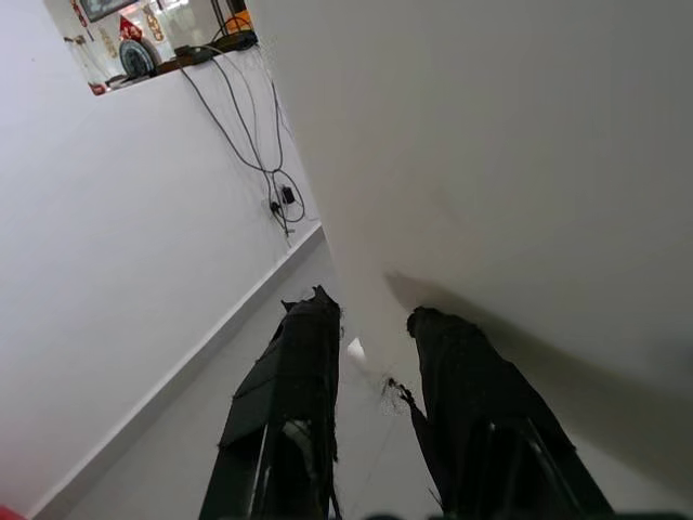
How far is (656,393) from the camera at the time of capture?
74 millimetres

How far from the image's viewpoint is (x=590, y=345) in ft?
0.254

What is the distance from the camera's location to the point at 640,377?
0.243 feet

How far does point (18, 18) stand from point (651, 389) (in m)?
1.302

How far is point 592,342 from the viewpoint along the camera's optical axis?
3.04 inches

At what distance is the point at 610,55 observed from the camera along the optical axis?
65mm

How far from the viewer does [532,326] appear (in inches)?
3.31

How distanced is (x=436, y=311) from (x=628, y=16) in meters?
0.063

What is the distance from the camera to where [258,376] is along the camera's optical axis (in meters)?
0.076

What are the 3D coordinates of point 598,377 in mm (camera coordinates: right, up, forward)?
(44, -20, 79)

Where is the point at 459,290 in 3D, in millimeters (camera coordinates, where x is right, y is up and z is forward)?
(23, -6, 94)

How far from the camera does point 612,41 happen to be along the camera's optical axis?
0.210 feet

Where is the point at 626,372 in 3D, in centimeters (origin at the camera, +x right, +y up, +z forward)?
(4.7, -1.8, 7.5)

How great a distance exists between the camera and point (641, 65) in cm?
6.4
